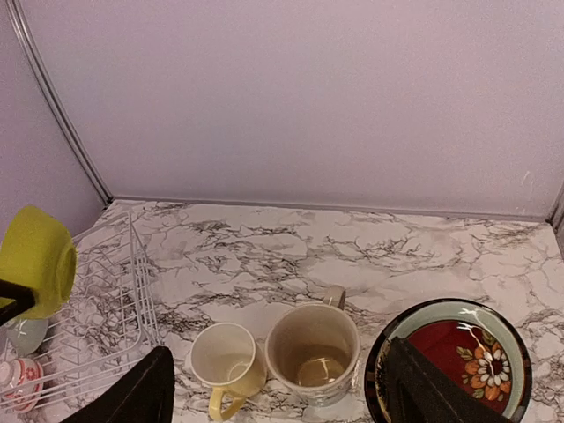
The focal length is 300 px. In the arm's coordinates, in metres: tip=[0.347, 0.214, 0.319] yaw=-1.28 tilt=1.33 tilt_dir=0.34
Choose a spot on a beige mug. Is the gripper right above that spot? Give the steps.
Beige mug: at (226, 354)
Going straight down, the gripper lands: below the image
Gap right in the image ≈ -0.120 m
Gap up in the image ≈ 0.121 m
Image right, in the arm's axes = (cos(yaw), sin(yaw)) = (cos(-1.28), sin(-1.28)) = (0.287, -0.958)
Image up, in the arm's axes = (-sin(yaw), cos(yaw)) = (0.958, 0.287)
Move = gap right × image right + gap up × image up = -0.120 × (0.287, -0.958) + 0.121 × (0.958, 0.287) = (0.081, 0.150) m
Goal = tip + move = (0.347, 0.214) + (0.081, 0.150) = (0.428, 0.364) m
Length of the move = √(0.081² + 0.150²) = 0.170 m
Lined up (within 0.02 m)? 0.170 ≥ 0.02, so no
